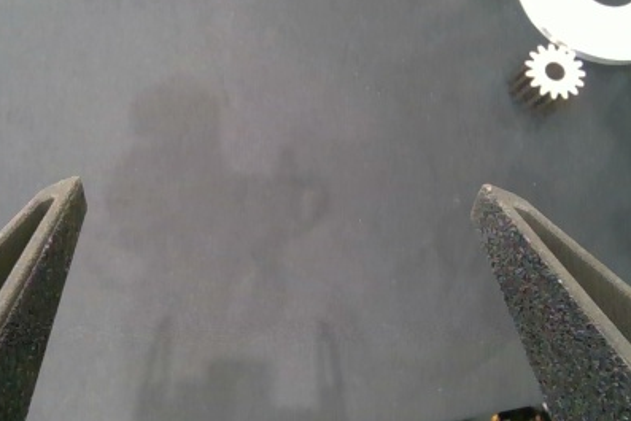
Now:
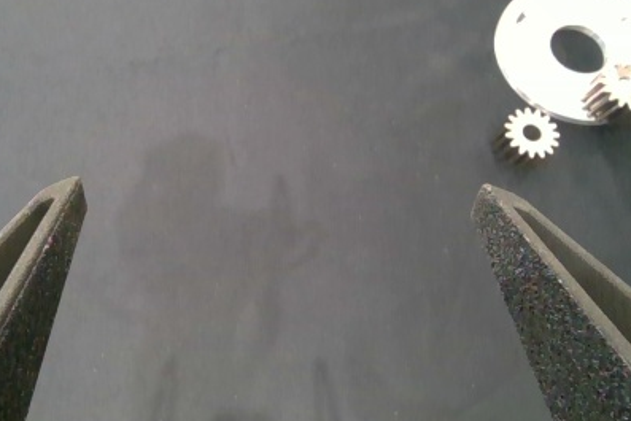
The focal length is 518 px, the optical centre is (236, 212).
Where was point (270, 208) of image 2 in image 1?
[268, 154]
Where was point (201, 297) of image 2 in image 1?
[193, 250]
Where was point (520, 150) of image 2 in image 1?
[541, 90]
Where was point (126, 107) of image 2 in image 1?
[109, 42]
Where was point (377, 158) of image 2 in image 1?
[384, 99]
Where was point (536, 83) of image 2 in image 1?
[559, 18]
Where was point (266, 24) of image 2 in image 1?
out of view
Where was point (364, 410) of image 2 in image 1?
[367, 368]
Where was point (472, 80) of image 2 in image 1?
[490, 13]
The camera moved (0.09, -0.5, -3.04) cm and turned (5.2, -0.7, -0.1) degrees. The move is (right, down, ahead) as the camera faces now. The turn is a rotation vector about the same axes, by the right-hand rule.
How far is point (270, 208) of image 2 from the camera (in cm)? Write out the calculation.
Match in image 1: (268, 154)
Lens distortion: small
Without the rotation = (268, 154) rotated by (-5.2, 0.7, 0.1) degrees = (274, 201)
Disparity in y = 201 - 208 = -7 px, too small to triangulate
Estimated depth: about 40.3 cm
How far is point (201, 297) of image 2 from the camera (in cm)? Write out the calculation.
Match in image 1: (193, 250)
Lens distortion: small
Without the rotation = (193, 250) rotated by (-5.2, 0.7, 0.1) degrees = (199, 298)
Disparity in x = 199 - 201 = -2 px, too small to triangulate
Estimated depth: about 38.1 cm
